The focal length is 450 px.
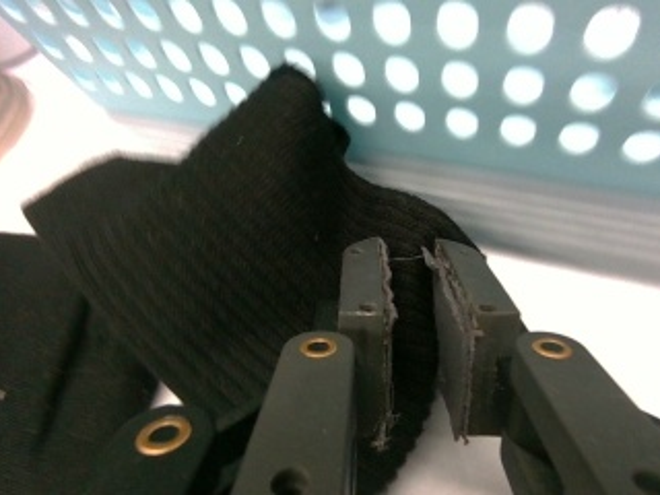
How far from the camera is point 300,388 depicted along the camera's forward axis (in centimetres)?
6.2

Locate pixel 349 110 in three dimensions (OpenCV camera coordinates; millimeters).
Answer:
(6, -39, 128)

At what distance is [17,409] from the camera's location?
0.134 m

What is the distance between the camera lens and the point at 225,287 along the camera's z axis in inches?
3.75

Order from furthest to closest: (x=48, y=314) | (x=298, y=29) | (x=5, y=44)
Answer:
1. (x=5, y=44)
2. (x=48, y=314)
3. (x=298, y=29)

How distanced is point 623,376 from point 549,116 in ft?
0.211

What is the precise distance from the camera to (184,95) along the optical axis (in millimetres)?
163

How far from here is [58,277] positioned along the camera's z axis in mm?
153

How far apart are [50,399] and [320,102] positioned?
0.344 ft

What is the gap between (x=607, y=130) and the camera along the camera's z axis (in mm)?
102

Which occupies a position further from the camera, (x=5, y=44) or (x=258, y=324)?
(x=5, y=44)

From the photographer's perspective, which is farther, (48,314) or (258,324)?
(48,314)

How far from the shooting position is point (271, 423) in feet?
0.183

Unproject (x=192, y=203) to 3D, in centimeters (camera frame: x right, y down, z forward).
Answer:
(-2.9, -0.9, 9.7)

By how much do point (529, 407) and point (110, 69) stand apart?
174mm

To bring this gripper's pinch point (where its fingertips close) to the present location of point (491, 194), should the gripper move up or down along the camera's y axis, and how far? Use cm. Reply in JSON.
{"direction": "up", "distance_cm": 2.2}

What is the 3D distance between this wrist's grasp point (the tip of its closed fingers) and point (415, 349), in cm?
2.4

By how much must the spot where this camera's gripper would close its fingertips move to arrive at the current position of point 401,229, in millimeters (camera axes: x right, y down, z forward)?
(0, -11, 5)

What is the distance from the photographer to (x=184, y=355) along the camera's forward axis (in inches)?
3.62

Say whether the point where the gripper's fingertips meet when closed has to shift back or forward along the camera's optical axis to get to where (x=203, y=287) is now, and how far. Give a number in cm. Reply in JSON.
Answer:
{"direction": "back", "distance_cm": 1.7}

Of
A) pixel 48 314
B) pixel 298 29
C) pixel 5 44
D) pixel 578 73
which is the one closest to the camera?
pixel 578 73

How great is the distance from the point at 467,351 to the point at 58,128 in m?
0.208

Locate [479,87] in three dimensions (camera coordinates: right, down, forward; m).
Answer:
(0.036, -0.039, 0.106)

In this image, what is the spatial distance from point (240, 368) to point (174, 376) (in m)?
0.013

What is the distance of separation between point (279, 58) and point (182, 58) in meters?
0.047

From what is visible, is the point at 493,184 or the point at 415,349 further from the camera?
the point at 493,184

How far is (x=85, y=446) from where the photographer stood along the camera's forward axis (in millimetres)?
103
